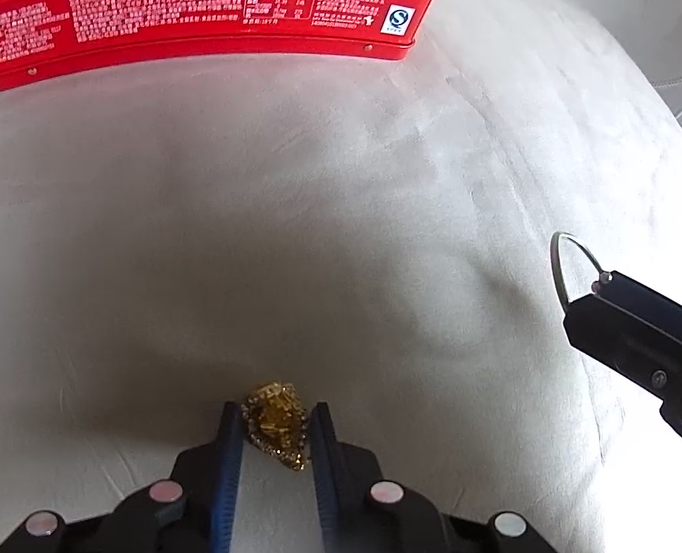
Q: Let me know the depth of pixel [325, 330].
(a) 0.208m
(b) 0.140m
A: b
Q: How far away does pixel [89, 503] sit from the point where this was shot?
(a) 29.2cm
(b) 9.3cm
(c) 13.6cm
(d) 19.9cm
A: b
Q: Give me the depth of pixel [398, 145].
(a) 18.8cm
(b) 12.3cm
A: a
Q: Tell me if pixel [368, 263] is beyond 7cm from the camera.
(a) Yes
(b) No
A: a
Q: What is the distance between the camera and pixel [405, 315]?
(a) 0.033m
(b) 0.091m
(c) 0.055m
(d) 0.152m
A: d
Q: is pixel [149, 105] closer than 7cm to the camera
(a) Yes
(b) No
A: b
